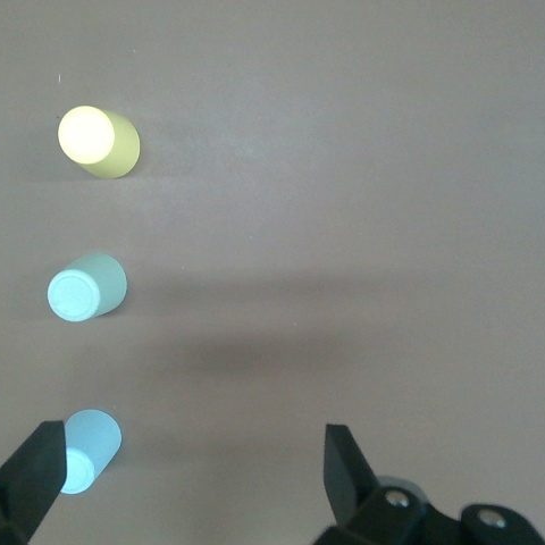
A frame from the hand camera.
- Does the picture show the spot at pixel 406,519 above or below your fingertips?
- Below.
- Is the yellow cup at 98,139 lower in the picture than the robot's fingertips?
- No.
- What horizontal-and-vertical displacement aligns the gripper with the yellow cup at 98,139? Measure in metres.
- 0.116 m to the left, then 0.162 m up.
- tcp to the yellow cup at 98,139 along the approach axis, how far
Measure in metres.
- About 0.293 m.
